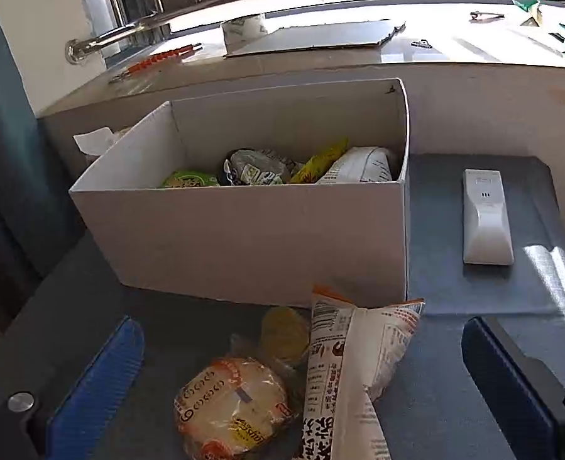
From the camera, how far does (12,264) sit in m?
0.722

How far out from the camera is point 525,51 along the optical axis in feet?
1.307

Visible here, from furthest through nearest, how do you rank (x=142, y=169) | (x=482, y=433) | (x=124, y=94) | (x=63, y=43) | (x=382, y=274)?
(x=63, y=43) > (x=124, y=94) > (x=142, y=169) > (x=382, y=274) > (x=482, y=433)

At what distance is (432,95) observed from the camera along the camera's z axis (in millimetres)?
423

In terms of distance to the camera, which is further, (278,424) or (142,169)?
(142,169)

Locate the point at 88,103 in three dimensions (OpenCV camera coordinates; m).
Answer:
(-0.352, -0.222, 0.610)

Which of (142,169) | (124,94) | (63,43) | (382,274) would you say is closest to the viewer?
(382,274)

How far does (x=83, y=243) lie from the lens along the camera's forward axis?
0.466 meters

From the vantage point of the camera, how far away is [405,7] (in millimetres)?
755

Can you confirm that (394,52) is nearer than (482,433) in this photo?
No

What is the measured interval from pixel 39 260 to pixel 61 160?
0.728 ft

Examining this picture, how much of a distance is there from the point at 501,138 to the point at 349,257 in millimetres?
307

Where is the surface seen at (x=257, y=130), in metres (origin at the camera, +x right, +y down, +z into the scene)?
(-0.030, -0.117, 0.447)

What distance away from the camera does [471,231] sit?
1.029ft

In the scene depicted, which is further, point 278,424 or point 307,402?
point 278,424

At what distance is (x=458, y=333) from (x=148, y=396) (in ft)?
0.796

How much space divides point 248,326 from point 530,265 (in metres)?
0.249

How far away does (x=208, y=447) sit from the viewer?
218 millimetres

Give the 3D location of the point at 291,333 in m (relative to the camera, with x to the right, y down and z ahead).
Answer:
(0.006, 0.077, 0.281)

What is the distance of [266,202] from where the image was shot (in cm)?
25.3

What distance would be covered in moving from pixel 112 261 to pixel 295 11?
811mm

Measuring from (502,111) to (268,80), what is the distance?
303 mm

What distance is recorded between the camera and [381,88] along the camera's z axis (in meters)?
0.374
